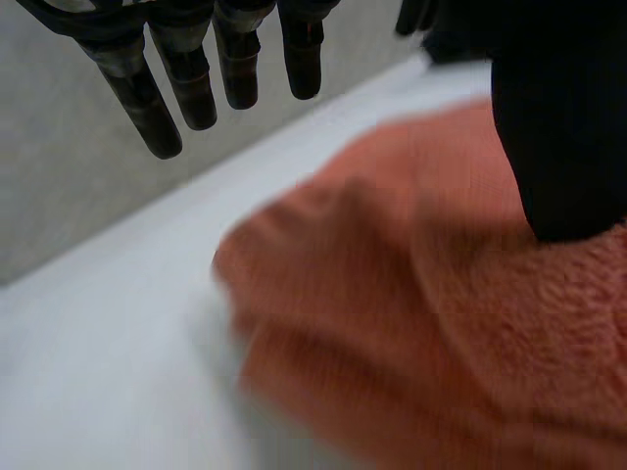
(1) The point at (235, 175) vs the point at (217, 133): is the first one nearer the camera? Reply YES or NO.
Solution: YES
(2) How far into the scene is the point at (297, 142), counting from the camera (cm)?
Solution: approx. 55.7 centimeters
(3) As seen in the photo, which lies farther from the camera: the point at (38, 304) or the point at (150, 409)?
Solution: the point at (38, 304)
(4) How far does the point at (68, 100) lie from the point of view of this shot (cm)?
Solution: approx. 53.0 centimeters
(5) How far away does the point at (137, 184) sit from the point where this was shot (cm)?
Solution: approx. 60.1 centimeters
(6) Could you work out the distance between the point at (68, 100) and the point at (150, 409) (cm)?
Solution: approx. 50.5 centimeters
